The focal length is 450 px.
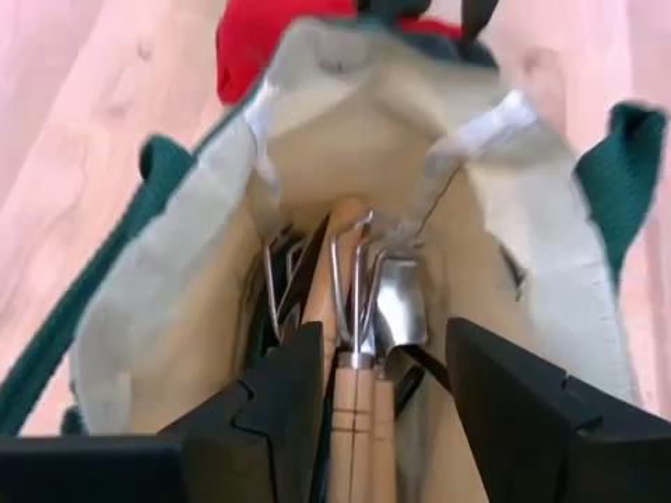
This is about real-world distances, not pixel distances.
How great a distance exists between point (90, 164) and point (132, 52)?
8.9cm

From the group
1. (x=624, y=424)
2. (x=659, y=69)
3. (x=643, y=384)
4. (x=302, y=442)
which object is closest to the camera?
(x=624, y=424)

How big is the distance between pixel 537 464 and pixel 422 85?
107mm

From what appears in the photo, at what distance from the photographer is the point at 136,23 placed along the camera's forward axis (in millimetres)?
317

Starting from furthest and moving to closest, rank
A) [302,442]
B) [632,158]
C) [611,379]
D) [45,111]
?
[45,111]
[632,158]
[611,379]
[302,442]

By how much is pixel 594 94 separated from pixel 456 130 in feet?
0.77

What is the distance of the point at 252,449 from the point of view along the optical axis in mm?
52

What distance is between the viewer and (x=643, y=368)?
0.24 metres

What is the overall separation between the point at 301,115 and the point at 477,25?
0.06 meters

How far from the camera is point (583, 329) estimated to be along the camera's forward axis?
11.0 centimetres

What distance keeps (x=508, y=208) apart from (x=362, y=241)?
5.5 centimetres

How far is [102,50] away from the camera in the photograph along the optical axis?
0.31m

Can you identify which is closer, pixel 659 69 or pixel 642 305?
pixel 642 305

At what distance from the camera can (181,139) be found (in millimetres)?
283

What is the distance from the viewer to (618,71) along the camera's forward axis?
0.32 meters

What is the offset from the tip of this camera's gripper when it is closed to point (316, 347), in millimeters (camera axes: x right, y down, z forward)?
(-15, -1, -19)

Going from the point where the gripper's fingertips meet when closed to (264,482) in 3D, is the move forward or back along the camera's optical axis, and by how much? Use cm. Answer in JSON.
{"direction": "back", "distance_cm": 5.2}

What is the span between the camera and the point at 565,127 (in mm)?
295

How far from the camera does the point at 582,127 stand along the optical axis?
0.971 ft

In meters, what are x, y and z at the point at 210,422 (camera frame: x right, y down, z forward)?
(-0.017, 0.023, 0.060)

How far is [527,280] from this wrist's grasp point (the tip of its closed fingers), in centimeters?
4.3

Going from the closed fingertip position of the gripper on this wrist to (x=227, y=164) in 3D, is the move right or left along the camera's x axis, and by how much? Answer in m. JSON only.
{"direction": "left", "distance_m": 0.041}

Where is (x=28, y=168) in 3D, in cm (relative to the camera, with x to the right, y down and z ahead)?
(-18.5, -5.0, 27.2)

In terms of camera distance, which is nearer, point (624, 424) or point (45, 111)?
point (624, 424)

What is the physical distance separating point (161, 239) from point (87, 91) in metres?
0.24

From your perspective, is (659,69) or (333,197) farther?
(659,69)

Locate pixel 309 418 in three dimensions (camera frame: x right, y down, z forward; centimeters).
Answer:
(-0.5, 3.1, 8.4)
